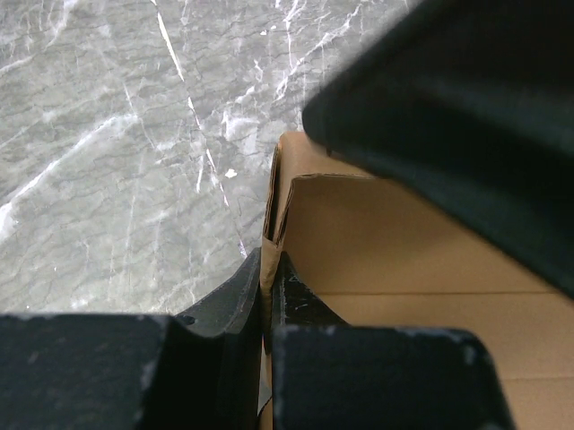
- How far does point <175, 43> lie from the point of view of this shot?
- 241 mm.
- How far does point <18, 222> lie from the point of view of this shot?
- 180 mm.
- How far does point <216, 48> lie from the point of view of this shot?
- 246 mm.
